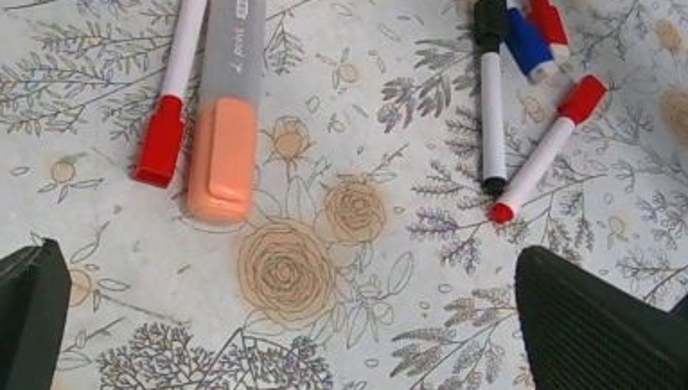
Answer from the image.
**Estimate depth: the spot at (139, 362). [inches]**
About 10.0 in.

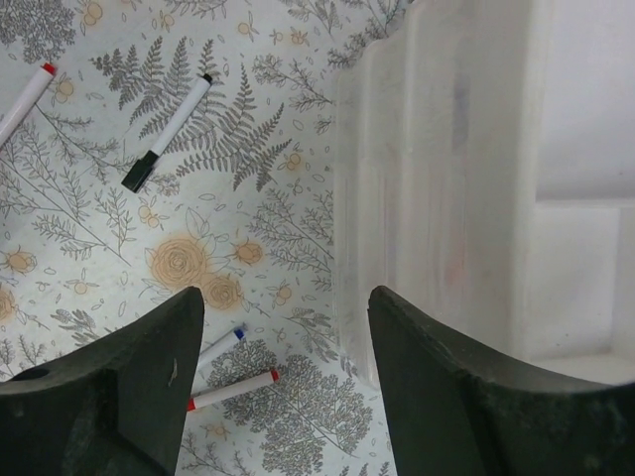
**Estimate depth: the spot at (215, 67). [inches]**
About 12.8 in.

